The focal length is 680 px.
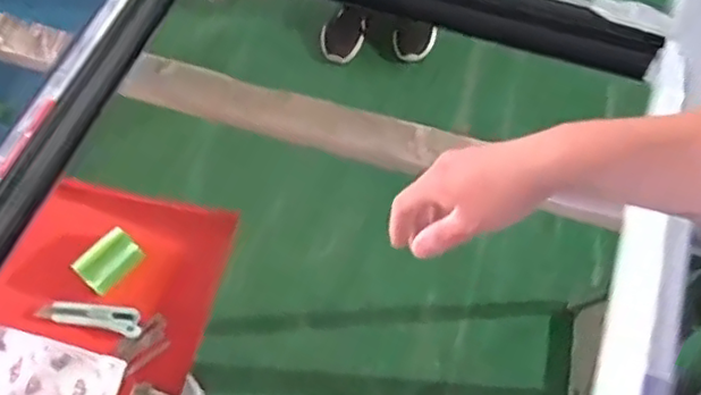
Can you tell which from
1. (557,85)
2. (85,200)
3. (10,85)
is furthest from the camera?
(10,85)

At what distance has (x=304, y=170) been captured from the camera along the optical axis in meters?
1.72

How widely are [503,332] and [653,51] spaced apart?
90.5 cm

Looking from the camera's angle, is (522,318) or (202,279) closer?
(202,279)

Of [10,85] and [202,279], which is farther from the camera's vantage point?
[10,85]

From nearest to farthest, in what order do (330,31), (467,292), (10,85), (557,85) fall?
1. (557,85)
2. (10,85)
3. (467,292)
4. (330,31)

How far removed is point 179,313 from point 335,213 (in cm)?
85.0

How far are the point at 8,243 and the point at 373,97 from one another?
156.3 centimetres

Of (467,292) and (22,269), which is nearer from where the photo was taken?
(22,269)

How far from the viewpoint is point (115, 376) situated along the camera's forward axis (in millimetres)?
914

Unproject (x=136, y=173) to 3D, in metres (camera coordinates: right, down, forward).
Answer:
(-0.523, -0.060, 1.655)

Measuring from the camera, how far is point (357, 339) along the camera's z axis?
1.67 m

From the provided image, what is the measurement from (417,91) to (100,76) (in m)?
1.41

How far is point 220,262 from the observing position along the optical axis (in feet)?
3.24

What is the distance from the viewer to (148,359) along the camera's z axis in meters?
0.95

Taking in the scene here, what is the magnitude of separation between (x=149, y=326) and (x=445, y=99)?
145.2 centimetres

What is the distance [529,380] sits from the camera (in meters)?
1.60

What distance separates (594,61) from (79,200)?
804 mm

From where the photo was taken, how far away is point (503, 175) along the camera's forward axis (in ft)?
1.68

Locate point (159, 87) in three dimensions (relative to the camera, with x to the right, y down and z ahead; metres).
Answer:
(-0.253, -0.145, 0.895)

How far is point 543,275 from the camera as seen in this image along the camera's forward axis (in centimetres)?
183.1

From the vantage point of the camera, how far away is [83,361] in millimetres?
877

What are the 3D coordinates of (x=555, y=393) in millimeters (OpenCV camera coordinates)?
(482, 461, 1595)
